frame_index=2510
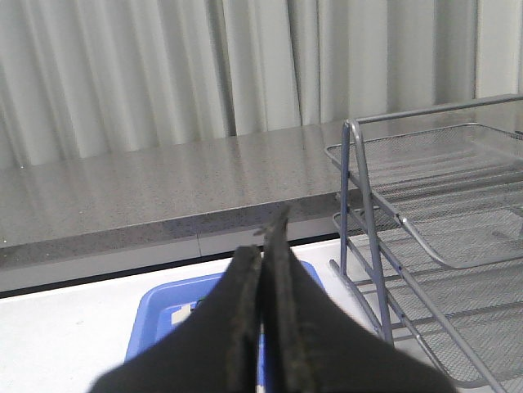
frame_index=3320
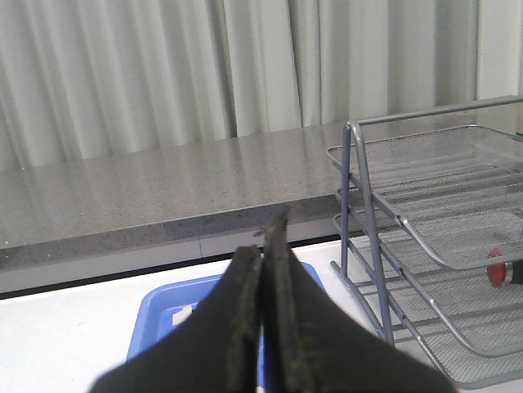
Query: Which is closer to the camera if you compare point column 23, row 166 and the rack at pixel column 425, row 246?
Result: The rack at pixel column 425, row 246
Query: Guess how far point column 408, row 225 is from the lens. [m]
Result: 0.381 metres
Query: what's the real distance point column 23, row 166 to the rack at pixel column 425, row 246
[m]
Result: 1.241 metres
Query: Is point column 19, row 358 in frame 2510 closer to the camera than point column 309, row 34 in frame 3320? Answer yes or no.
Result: Yes
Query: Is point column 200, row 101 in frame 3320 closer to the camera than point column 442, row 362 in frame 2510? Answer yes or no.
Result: No
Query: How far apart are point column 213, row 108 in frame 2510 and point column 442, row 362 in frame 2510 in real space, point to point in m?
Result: 0.950 metres
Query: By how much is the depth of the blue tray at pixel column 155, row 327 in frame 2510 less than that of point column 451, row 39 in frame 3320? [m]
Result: 0.695 metres
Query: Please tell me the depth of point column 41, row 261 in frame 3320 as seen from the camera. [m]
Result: 0.694 metres
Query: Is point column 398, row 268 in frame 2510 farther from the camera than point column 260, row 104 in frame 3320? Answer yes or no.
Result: No
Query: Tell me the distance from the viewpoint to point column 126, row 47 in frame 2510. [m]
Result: 1.133 metres
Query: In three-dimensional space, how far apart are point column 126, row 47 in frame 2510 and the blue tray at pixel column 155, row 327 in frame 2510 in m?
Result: 0.842 metres
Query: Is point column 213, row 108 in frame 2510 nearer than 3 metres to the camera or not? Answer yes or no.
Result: Yes
